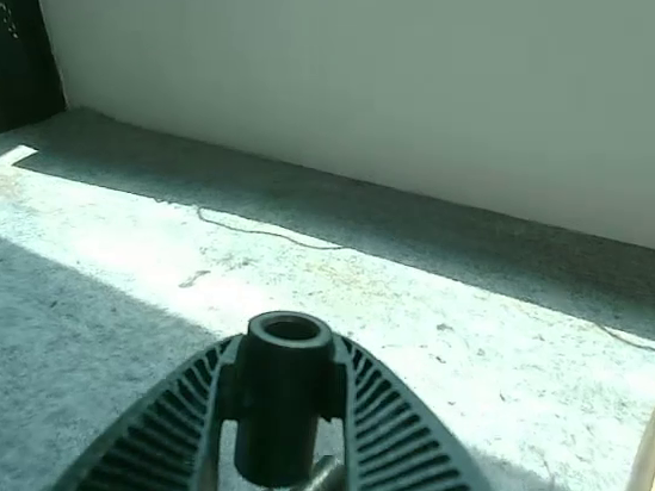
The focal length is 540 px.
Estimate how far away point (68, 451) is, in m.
0.28
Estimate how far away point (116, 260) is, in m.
0.43
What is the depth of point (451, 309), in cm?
37.6
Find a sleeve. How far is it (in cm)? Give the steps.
Position in the image: (282, 395)
Edge pixels: (280, 486), (295, 313)
Apparent size = sqrt((295 - 280)**2 + (486 - 313)**2) = 174 px
Actual size ~ 3.9 cm
Depth = focal length * actual size / apparent size = 540 * 3.9 / 174 = 12.1 cm
